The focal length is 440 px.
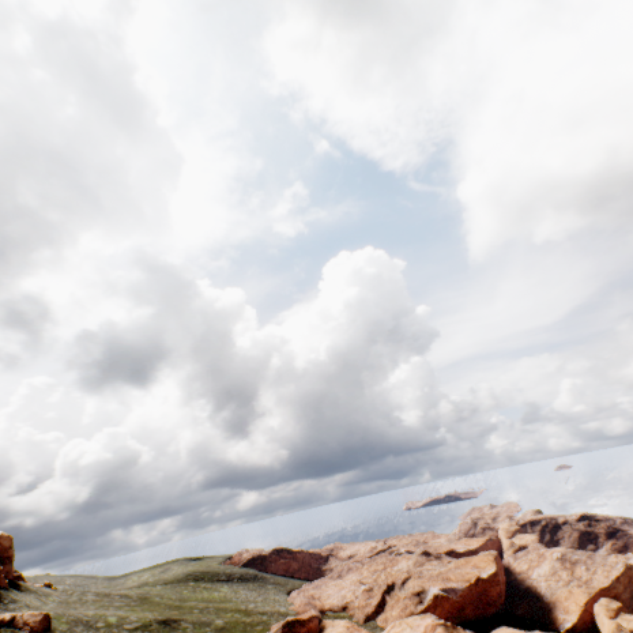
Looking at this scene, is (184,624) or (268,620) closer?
(184,624)

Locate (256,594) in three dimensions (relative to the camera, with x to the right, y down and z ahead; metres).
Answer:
(-10.91, 51.87, 74.65)

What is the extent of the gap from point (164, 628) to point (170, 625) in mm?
1295

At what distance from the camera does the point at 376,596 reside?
222ft

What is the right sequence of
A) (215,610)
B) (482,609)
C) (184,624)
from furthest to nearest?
(482,609)
(215,610)
(184,624)

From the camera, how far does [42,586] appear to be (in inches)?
2382

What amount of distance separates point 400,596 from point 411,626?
23658 mm

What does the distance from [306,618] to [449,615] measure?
23.0m

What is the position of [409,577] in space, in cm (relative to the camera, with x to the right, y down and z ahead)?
(1645, 4723, 7213)

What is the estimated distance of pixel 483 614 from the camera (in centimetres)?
6802

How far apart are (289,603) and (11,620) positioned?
43062 mm

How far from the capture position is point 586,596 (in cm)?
6473

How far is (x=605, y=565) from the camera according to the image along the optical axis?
73.5 metres

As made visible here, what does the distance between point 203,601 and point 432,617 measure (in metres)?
39.3

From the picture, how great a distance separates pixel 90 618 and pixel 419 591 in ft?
152

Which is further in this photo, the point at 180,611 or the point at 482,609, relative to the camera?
the point at 482,609

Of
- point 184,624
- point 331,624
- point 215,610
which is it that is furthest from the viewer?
point 215,610

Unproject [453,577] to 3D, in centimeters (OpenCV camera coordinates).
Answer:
(2409, 4662, 7110)

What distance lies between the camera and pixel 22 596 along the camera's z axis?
4976 cm

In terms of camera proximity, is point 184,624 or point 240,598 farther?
point 240,598

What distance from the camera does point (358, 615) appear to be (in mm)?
63035

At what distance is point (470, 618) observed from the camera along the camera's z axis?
65.8 meters

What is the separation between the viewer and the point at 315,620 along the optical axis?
56.4 meters
